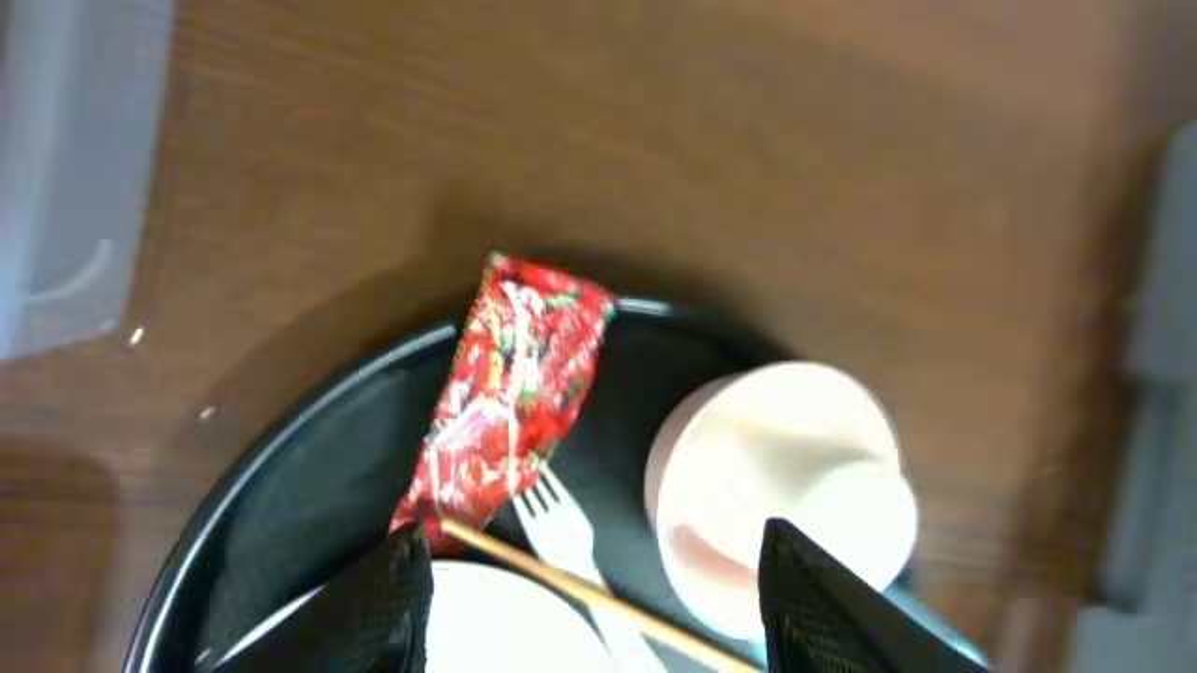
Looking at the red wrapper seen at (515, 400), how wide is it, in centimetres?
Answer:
approx. 5.4 centimetres
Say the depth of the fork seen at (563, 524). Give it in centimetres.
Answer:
approx. 27.4 centimetres
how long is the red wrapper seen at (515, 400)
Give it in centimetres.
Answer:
approx. 11.3 centimetres
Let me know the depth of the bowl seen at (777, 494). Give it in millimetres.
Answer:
approx. 247 millimetres
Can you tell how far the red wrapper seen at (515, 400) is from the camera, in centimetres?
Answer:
approx. 25.2 centimetres
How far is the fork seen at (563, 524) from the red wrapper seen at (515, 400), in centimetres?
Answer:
approx. 6.5 centimetres
